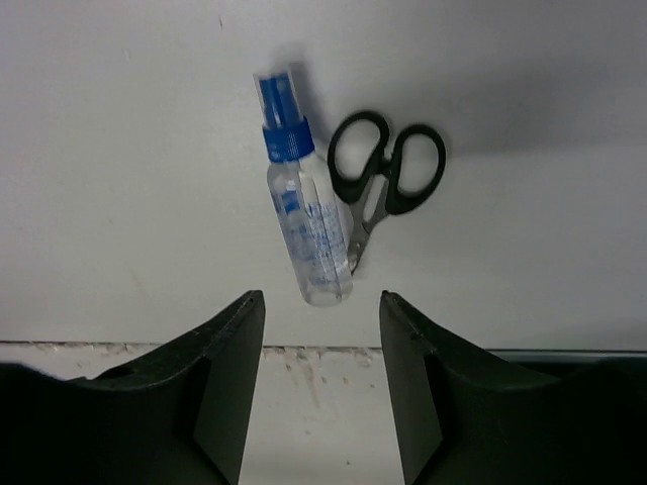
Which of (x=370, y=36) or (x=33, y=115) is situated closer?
(x=370, y=36)

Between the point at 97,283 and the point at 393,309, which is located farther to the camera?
the point at 97,283

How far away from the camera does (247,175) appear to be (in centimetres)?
22.2

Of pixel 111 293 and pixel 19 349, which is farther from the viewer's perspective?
pixel 19 349

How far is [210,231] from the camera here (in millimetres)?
251

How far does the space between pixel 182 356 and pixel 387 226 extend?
162 mm

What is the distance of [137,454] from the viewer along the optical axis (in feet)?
0.190

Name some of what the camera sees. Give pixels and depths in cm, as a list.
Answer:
- bottle [303,234]: 21.2 cm
- scissors [384,177]: 20.7 cm

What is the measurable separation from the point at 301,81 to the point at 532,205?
0.432 ft

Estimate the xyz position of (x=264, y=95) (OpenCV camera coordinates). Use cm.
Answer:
(-2.5, -6.5, 17.7)

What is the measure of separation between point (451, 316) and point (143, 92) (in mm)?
224

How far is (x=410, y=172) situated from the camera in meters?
0.204

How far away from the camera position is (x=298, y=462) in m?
0.420

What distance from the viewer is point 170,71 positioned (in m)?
0.195

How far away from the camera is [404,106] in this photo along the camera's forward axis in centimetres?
18.5

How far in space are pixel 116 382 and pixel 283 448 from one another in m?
0.386

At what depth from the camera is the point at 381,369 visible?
300 mm

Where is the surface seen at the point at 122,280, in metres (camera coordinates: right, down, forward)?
(-0.146, 0.029, 0.294)
